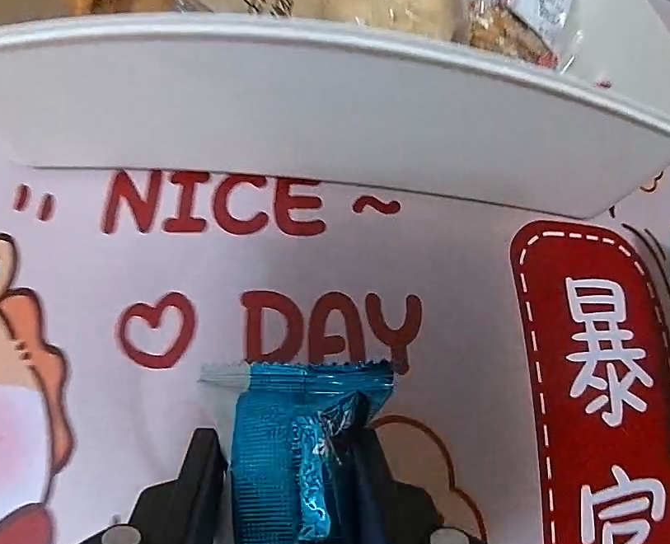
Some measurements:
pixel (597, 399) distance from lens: 20.0 cm
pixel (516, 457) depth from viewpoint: 18.3 cm
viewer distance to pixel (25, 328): 17.0 cm
